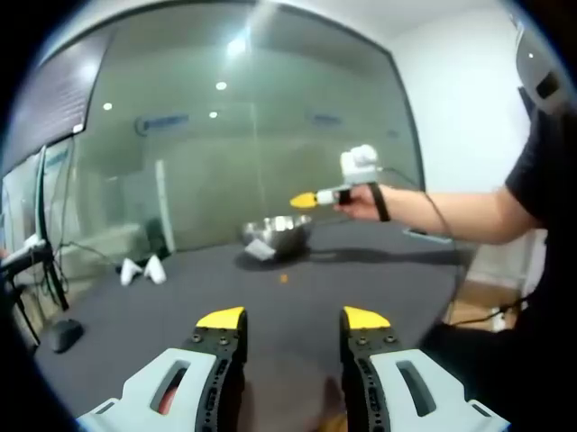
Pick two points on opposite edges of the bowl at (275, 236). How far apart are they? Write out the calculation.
True size ≈ 15.1 cm
Edges: (244, 242), (308, 233)
Size in the image = √((308 − 244)² + (242 − 233)²) = 65 px
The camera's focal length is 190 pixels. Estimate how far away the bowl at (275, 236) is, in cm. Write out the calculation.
Distance from the camera = focal length × true size ÷ size in the image = 190 × 15.1 ÷ 65 = 44.1 cm
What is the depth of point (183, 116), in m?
0.612
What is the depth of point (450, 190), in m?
1.334
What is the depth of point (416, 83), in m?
1.250
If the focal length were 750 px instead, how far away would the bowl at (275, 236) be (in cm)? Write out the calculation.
Distance from the camera = focal length × true size ÷ size in the image = 750 × 15.1 ÷ 65 = 174.2 cm
